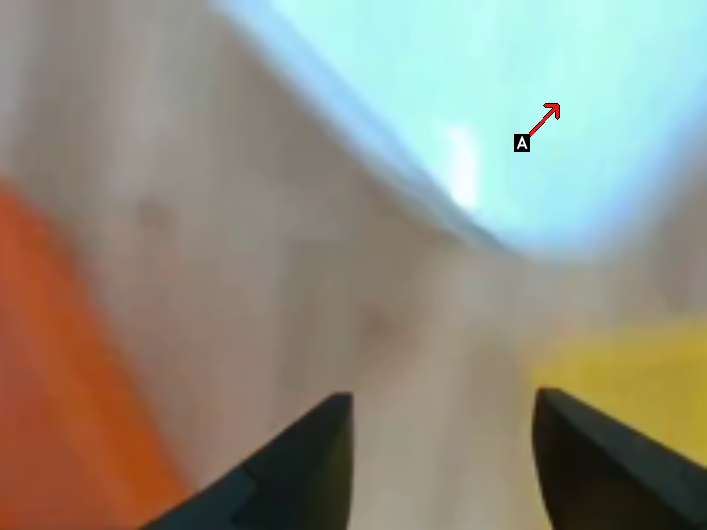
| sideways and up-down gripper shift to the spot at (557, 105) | Right 5.9 cm / up 5.6 cm. |
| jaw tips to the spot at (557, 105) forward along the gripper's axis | 15.0 cm. |
